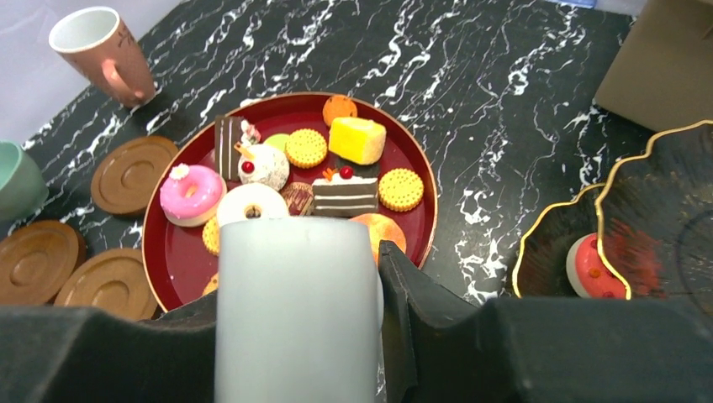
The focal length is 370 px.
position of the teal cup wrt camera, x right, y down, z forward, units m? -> (-0.364, -0.020, 0.393)
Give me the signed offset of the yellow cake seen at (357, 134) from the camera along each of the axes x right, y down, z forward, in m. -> (0.001, -0.071, 0.368)
